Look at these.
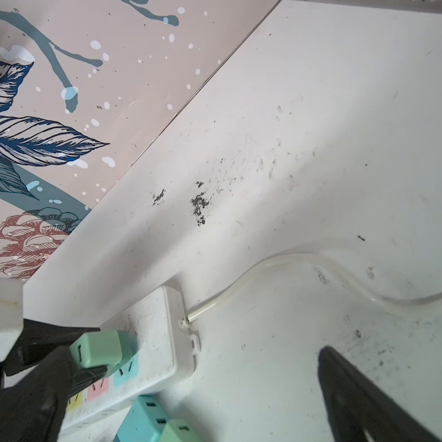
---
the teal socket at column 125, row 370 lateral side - left
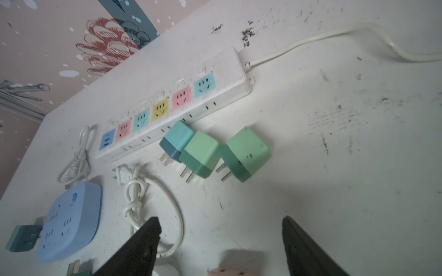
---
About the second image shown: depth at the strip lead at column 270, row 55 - 9.2 inches
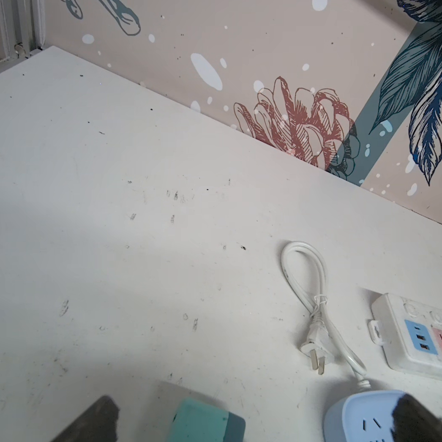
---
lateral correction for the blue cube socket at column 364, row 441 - right
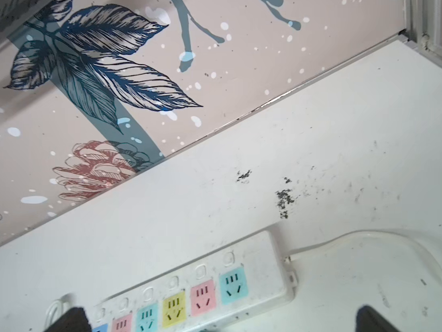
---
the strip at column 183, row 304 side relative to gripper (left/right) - left
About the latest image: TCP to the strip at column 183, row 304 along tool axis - 6.6 inches
